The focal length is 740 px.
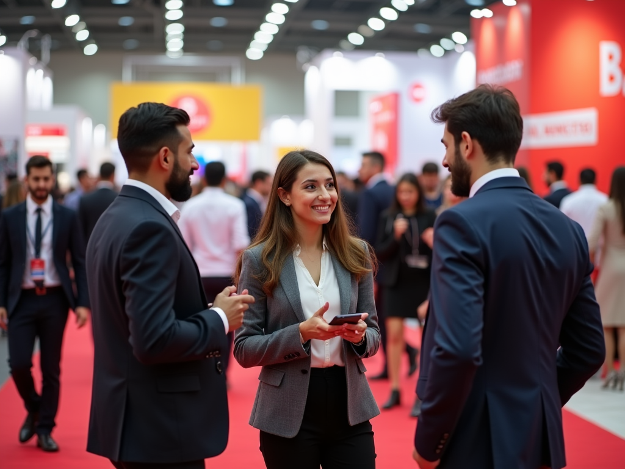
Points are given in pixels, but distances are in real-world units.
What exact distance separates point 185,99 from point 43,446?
13801mm

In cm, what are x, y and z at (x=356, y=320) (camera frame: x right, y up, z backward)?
(13, -25, -218)

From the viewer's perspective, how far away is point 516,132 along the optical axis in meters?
1.93

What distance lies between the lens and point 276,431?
7.56ft

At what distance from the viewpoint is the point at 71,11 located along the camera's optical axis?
1994 cm

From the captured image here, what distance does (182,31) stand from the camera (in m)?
23.3

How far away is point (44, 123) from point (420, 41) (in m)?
12.5

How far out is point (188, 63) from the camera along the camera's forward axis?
26.2 m

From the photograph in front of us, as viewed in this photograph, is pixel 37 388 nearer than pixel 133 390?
No

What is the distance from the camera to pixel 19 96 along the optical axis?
44.6 feet

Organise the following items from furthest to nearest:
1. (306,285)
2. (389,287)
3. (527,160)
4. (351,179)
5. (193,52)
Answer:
(193,52) > (351,179) > (527,160) > (389,287) > (306,285)

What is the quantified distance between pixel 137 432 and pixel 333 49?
989 inches

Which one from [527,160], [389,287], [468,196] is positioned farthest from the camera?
[527,160]

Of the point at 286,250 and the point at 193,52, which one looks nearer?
the point at 286,250

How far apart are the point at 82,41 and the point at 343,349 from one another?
2478 cm

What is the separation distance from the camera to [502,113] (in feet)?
6.20

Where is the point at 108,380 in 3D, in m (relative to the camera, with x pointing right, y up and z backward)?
(-0.59, -0.42, -2.16)

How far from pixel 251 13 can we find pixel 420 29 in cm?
508

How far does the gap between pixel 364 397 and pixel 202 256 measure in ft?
12.5

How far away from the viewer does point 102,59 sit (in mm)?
28312

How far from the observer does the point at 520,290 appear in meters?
1.84

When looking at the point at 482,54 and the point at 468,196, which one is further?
the point at 482,54

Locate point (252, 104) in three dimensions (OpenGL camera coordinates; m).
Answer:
(-1.44, 3.11, -17.73)
